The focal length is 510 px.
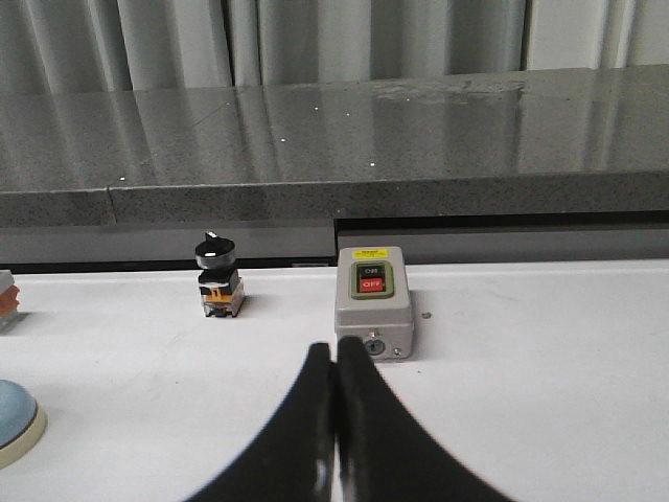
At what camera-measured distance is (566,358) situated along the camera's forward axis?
1.266 ft

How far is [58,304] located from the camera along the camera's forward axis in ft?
1.64

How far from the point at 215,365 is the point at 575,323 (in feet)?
0.96

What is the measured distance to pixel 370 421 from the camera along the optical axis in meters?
0.08

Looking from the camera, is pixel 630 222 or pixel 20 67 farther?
pixel 20 67

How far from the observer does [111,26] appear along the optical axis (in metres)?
1.06

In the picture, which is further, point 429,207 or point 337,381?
point 429,207

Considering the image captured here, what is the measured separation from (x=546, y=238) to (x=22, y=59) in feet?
3.77

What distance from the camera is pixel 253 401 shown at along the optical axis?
0.37m

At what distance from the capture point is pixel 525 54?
3.414 feet

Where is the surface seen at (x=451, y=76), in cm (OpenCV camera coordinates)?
(23.6, -31.8, 101.7)

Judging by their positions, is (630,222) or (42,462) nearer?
(42,462)

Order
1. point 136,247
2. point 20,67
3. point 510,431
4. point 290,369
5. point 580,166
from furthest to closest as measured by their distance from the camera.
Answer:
1. point 20,67
2. point 136,247
3. point 580,166
4. point 290,369
5. point 510,431

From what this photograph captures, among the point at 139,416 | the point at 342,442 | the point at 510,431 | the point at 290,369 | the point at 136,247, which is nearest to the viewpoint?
the point at 342,442

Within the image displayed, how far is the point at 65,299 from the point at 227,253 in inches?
7.44

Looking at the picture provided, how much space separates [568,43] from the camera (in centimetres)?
100.7

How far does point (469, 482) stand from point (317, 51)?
1127 millimetres

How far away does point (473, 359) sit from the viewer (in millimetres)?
391

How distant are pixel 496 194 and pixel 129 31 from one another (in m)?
0.88

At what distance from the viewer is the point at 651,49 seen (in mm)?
997

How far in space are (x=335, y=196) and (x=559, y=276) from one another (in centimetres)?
22.6

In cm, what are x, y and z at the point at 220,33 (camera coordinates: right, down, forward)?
(-22.2, -40.9, 103.4)

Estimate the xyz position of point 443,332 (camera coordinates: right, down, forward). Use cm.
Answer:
(9.3, 7.7, 42.4)
